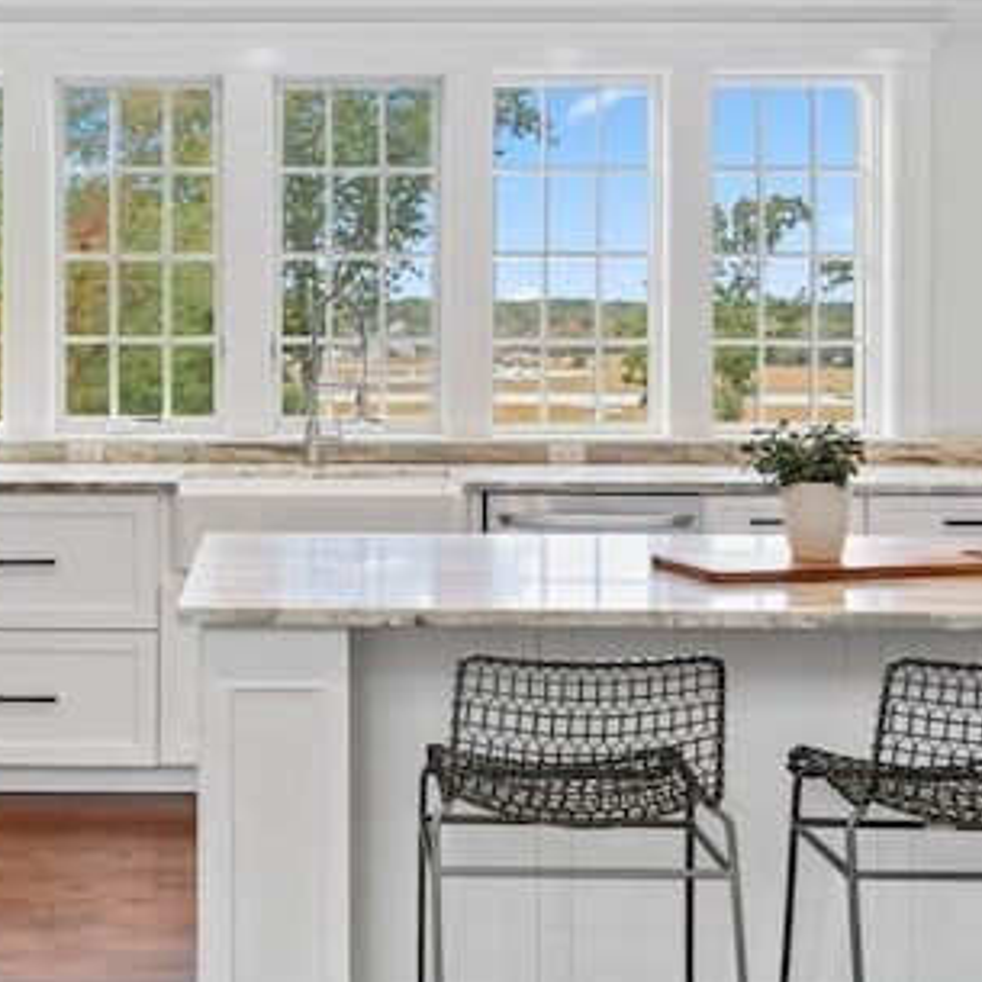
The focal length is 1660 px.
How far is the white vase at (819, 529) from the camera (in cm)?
318.0
